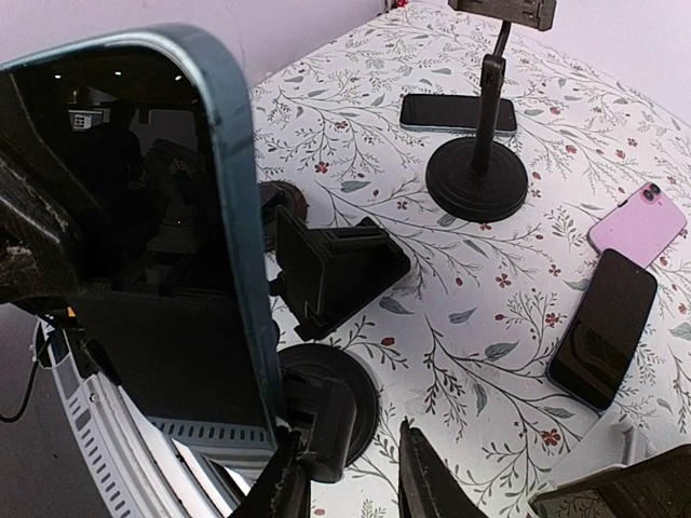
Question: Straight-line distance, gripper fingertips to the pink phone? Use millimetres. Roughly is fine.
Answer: 389

